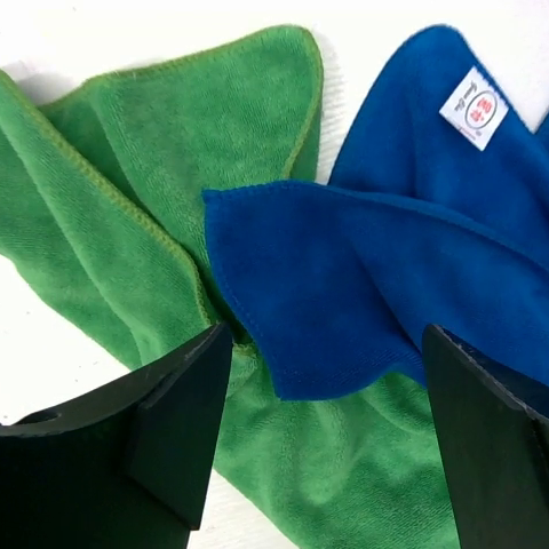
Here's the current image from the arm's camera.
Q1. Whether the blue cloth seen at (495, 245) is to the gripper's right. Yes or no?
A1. Yes.

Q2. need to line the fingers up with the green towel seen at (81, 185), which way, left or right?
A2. Left.

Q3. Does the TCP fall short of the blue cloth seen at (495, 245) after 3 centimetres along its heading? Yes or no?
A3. Yes.

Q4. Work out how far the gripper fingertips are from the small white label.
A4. 12.3 centimetres.

